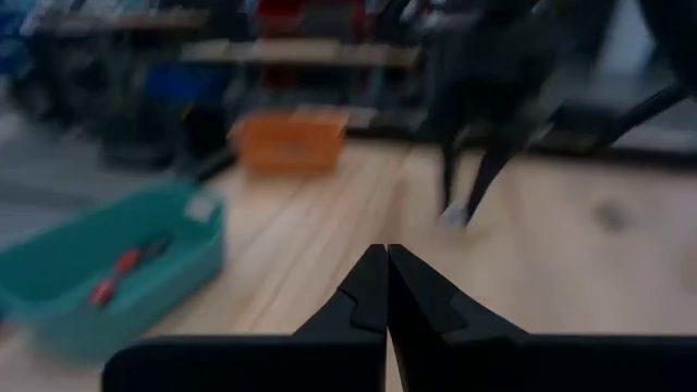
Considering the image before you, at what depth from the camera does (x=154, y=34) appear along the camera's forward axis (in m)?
3.299

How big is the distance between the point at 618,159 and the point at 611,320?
353 mm

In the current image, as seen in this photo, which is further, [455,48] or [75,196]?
[75,196]

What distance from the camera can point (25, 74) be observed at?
3014 millimetres

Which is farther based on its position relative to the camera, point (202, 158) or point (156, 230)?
point (202, 158)

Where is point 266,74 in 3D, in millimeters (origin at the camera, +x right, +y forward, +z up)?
(-811, 3371, 1196)

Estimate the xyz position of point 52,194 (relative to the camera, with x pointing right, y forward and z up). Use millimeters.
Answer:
(-1906, 2230, 32)

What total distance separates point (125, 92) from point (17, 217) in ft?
3.601

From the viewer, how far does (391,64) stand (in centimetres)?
299.4

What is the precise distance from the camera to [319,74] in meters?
3.216

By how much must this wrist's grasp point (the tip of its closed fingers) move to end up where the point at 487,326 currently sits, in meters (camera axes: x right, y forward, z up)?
(0.013, -0.051, -0.002)

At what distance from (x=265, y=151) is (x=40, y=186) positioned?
2683 mm

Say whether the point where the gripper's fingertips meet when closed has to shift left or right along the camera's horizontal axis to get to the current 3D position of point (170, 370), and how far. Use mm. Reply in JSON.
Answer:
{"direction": "left", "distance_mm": 28}

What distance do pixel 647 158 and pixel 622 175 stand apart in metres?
0.066

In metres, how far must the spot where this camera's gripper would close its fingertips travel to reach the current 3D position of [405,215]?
0.290

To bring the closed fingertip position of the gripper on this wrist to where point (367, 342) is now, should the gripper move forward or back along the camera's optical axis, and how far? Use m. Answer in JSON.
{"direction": "back", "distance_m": 0.075}

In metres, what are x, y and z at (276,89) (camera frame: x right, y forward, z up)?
(-0.726, 3.418, 1.063)

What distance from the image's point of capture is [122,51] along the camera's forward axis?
3.069 metres

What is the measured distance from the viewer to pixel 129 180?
2408 millimetres

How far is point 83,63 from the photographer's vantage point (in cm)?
301.7

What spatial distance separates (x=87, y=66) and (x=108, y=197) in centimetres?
163.1

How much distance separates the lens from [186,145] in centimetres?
242.8

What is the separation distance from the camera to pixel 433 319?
62 mm

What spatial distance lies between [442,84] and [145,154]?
108.90 inches

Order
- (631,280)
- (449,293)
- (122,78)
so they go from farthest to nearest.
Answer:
(122,78)
(631,280)
(449,293)

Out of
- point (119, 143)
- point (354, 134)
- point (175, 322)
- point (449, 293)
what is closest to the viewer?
point (449, 293)
